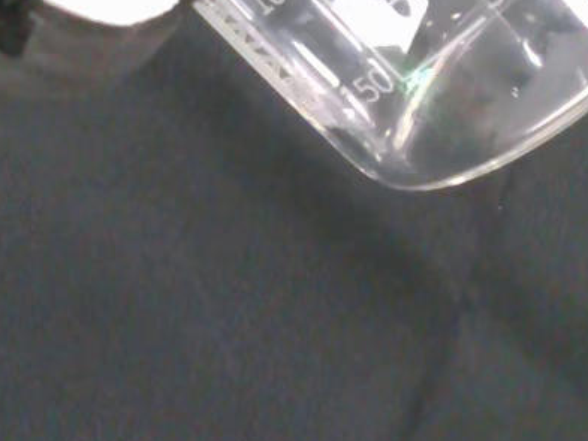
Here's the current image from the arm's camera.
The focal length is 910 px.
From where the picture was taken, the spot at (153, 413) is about 10.0 in away.
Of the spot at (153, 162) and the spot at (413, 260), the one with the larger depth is the spot at (413, 260).
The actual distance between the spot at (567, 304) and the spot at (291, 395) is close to 5.4 in.
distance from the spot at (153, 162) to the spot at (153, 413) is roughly 2.9 in
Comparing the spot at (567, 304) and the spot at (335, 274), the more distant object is the spot at (567, 304).
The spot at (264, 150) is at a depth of 11.6 in.
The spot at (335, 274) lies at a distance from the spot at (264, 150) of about 1.9 in.
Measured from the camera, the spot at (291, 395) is 11.1 in away.
